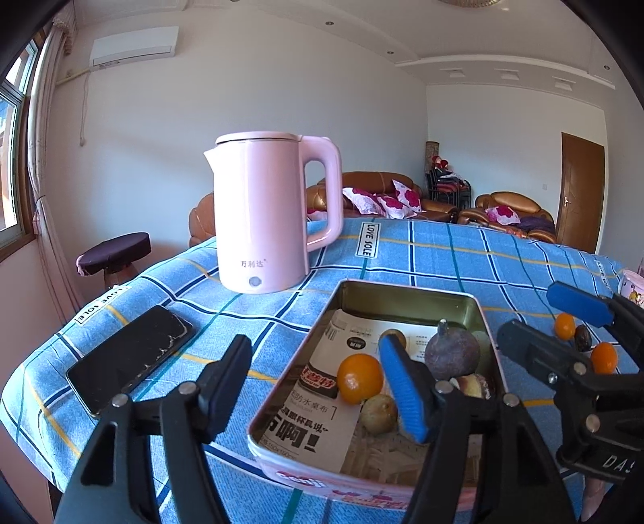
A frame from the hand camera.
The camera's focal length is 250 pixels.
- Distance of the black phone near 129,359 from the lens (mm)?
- 183 millimetres
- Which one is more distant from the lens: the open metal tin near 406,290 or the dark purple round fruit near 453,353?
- The open metal tin
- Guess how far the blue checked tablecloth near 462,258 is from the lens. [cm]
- 37.1 centimetres
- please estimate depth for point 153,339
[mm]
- 215 millimetres
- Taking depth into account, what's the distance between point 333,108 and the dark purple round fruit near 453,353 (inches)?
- 120.2 inches
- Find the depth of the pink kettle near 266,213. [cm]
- 30.3 centimetres
